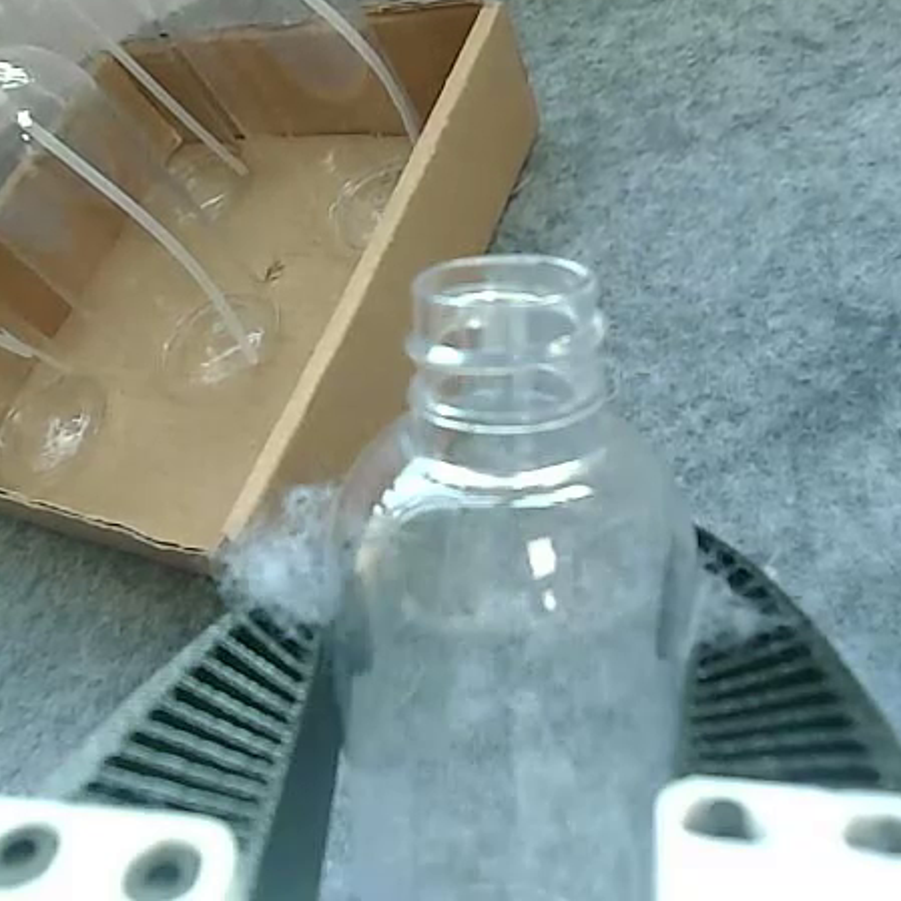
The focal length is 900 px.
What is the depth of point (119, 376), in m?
0.27
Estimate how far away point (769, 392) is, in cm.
18.5
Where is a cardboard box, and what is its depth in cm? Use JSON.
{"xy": [187, 470], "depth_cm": 24.2}
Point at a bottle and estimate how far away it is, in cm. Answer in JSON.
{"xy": [512, 550], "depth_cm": 10.3}
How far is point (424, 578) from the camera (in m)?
0.10
